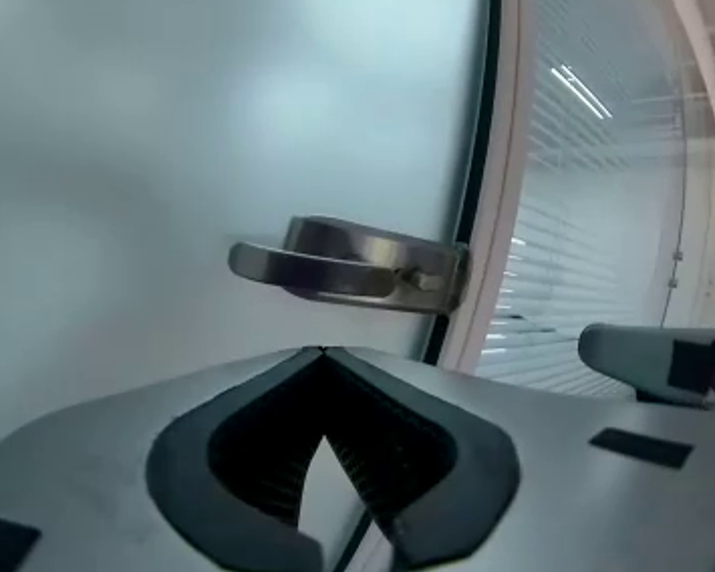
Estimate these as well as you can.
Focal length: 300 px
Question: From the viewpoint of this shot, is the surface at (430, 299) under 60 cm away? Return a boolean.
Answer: true

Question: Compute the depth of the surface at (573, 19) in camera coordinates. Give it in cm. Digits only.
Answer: 31.7

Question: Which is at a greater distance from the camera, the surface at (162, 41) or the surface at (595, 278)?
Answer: surface at (595, 278)

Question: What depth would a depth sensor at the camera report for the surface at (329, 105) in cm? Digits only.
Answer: 22.1

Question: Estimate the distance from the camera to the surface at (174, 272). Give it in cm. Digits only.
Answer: 20.9

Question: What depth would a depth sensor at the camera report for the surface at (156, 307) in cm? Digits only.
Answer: 21.1

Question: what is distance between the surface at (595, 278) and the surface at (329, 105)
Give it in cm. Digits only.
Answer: 58.1

